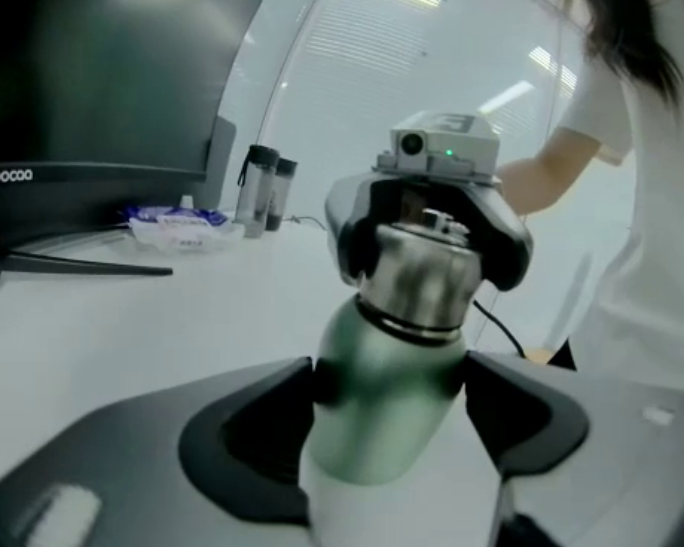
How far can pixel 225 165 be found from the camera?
1.801 feet

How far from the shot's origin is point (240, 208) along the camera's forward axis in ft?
1.537

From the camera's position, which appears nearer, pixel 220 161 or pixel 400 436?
pixel 400 436

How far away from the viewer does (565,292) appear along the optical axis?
804 millimetres

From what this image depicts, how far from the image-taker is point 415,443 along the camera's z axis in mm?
101

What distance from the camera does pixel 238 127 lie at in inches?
23.56

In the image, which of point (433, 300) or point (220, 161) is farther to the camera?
point (220, 161)

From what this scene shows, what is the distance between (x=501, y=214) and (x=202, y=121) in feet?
1.383

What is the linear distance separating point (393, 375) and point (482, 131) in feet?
0.611

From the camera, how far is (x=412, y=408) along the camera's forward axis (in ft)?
0.300

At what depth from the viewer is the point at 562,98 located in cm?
52.1

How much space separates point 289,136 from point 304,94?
169 mm

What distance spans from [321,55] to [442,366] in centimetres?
101.6

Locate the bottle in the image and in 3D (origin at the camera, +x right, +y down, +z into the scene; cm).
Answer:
(378, 364), at (1.4, 3.9, 9.1)

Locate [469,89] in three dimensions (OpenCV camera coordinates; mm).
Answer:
(469, -714, 605)

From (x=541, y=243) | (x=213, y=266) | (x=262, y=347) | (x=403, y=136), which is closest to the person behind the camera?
(x=403, y=136)

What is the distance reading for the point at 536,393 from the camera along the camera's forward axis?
0.056m

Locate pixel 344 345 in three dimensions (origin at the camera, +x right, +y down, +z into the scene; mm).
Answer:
(1, 32, 100)
